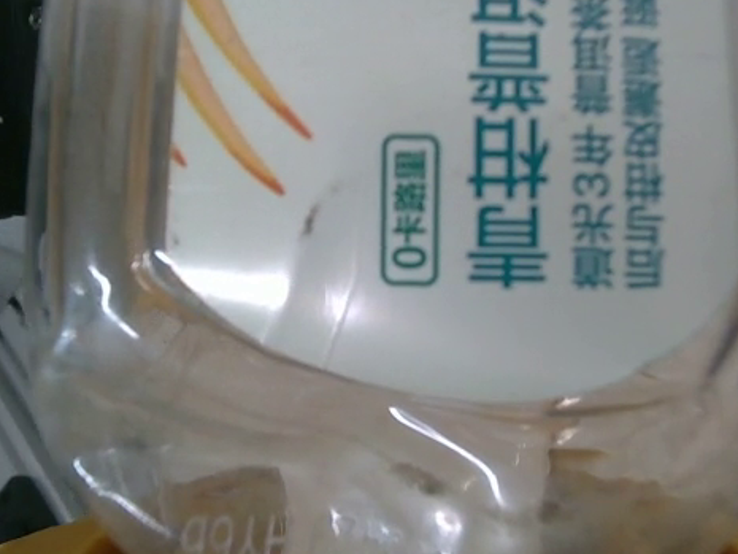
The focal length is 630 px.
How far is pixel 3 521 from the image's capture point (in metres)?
0.49

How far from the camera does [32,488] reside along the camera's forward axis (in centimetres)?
48.7

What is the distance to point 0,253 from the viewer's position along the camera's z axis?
2.007 ft

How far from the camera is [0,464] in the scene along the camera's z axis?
51.6 centimetres

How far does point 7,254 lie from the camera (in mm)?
617

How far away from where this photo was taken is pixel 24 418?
0.52m

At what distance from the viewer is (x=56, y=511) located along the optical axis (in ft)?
1.54
